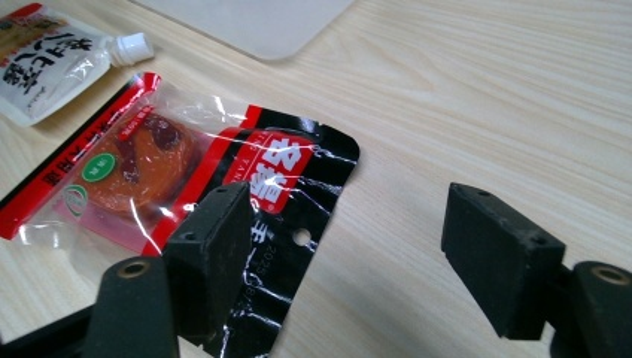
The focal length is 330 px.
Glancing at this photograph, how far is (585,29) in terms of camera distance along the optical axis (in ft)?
0.67

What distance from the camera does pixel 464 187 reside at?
0.09 meters

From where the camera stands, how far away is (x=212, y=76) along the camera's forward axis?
8.72 inches

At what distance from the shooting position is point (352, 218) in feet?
0.51

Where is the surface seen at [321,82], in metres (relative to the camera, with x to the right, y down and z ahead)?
(0.004, -0.061, 0.207)

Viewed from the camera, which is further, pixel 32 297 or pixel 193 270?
pixel 32 297

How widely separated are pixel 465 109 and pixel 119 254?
199mm

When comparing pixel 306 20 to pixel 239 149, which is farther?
pixel 306 20

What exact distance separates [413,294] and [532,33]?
0.19 meters

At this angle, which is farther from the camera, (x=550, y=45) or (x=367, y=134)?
(x=550, y=45)

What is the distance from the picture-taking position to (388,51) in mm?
215

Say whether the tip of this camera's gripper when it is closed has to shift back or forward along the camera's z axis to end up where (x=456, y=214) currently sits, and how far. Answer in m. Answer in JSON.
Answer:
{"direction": "back", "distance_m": 0.019}

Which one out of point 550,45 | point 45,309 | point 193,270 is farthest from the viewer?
point 550,45

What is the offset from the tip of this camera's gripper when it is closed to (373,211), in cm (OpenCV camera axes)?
(1.9, 0.9, 4.5)

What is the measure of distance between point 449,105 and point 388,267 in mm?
103

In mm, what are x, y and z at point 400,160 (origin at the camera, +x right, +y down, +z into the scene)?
(44, -10, 170)

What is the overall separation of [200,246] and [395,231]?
4.15 inches

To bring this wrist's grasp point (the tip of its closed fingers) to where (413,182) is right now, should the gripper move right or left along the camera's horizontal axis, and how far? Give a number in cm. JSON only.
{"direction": "right", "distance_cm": 4.0}

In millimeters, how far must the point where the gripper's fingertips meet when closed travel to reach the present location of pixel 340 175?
52

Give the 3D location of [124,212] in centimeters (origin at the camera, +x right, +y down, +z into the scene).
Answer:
(-8.9, 1.6, 15.0)

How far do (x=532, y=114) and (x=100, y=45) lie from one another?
0.29 meters

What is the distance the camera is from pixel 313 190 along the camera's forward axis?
159 mm

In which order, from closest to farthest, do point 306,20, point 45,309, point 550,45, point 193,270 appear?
1. point 193,270
2. point 45,309
3. point 550,45
4. point 306,20

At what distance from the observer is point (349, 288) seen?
0.14m

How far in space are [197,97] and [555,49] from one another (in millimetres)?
225

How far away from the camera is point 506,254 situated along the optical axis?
0.238ft

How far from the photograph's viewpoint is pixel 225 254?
0.08 meters
